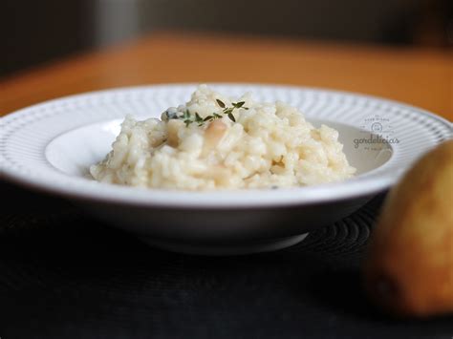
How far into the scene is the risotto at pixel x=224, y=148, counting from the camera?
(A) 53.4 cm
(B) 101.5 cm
A

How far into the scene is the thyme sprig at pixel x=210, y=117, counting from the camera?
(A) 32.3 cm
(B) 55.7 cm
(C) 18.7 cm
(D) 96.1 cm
B

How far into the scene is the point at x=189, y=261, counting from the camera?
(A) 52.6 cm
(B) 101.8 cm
A

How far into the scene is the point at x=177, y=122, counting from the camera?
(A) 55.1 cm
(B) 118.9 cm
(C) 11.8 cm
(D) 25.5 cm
A

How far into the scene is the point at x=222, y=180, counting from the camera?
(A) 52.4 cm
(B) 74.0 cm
A

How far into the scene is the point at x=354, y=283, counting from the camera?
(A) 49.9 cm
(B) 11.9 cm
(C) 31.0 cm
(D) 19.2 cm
A

